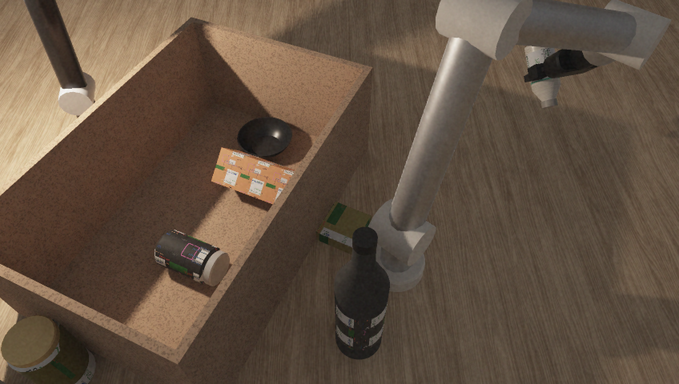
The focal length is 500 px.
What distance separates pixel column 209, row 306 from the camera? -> 62.2 centimeters
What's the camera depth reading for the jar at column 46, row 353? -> 67.2 centimeters
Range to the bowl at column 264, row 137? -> 110.3 centimeters
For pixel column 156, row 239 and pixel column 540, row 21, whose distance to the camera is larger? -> pixel column 156, row 239
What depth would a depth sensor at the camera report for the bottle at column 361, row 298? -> 64.7 centimeters
